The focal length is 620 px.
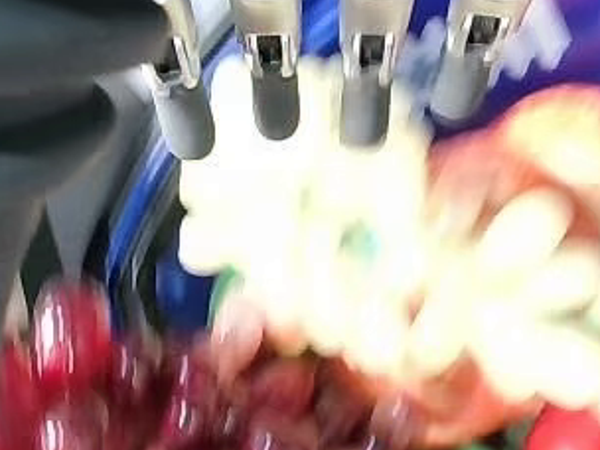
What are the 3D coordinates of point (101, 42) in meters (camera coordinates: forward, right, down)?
(0.058, -0.018, -0.016)

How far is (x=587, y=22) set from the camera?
29.2 centimetres

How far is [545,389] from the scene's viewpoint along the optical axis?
0.673 ft

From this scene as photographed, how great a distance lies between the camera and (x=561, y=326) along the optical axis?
20.4cm

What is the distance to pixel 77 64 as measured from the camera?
57mm

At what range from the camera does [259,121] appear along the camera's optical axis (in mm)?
160

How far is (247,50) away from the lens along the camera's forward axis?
13.8 centimetres

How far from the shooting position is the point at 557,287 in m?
0.204

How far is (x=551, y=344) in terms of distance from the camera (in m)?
0.203

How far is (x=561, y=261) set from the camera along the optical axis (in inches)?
8.03
